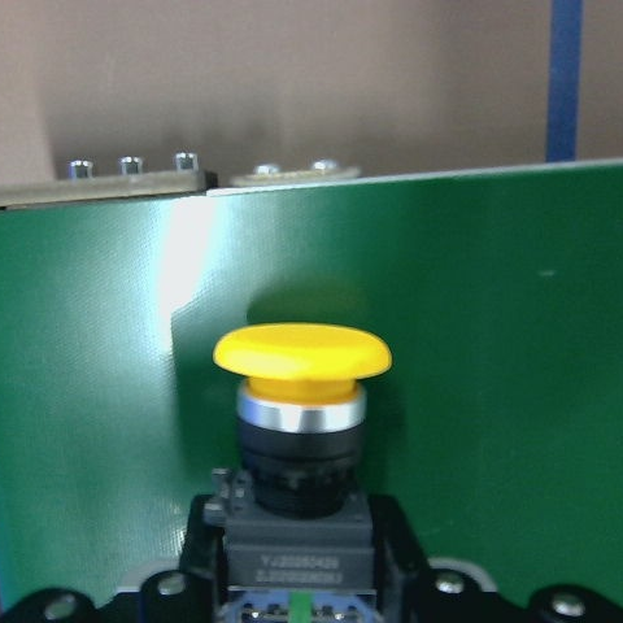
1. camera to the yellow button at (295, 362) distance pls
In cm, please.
The range from the camera to the yellow button at (295, 362) is 13.4cm.
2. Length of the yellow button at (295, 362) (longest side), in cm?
Based on the photo, the length of the yellow button at (295, 362) is estimated at 4.1cm.
